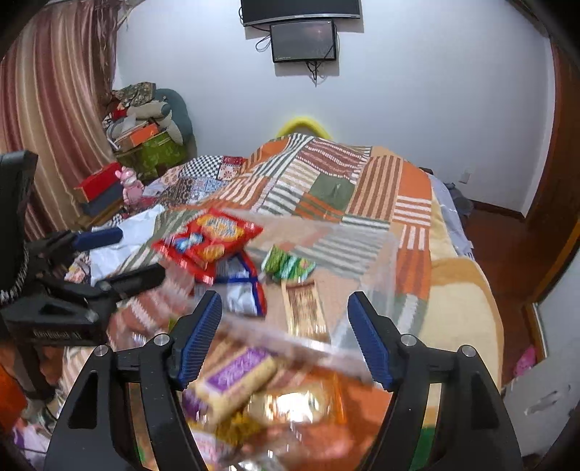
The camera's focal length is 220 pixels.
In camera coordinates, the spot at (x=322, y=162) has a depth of 63 cm.
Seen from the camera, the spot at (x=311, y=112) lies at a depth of 131 cm.
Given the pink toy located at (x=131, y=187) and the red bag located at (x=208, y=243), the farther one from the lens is the pink toy.
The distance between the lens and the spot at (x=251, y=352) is 21 cm.
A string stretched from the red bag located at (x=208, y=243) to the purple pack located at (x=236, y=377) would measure 15 cm.
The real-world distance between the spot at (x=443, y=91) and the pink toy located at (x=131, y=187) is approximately 192 cm.
